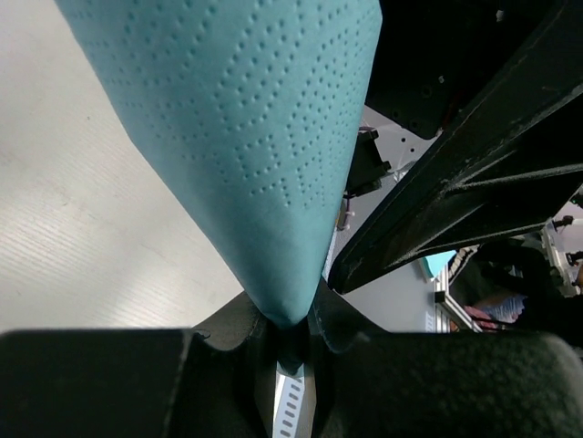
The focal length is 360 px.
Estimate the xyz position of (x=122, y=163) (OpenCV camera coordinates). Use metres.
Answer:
(-0.167, -0.067, 0.392)

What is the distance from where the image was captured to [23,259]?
0.303m

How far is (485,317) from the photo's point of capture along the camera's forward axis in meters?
3.036

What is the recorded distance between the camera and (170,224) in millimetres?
411

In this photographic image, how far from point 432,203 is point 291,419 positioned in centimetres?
41.9

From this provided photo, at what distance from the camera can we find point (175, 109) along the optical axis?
5.3 centimetres

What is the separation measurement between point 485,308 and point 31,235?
143.23 inches

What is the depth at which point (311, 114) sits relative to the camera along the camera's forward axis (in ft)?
0.202

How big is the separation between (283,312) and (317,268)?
1.5cm

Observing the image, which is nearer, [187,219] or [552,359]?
[552,359]

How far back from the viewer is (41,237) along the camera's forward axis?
0.318m

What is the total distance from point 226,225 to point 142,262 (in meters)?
0.335

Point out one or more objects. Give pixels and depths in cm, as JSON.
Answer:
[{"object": "sheet", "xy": [247, 136], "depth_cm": 5.7}]

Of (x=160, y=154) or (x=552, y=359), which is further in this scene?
(x=160, y=154)

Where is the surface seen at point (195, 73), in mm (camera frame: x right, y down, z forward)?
(-11, -21, 49)

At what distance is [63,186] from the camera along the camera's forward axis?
343mm

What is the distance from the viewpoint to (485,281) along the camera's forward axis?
331.1cm

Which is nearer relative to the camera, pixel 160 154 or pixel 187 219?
pixel 160 154
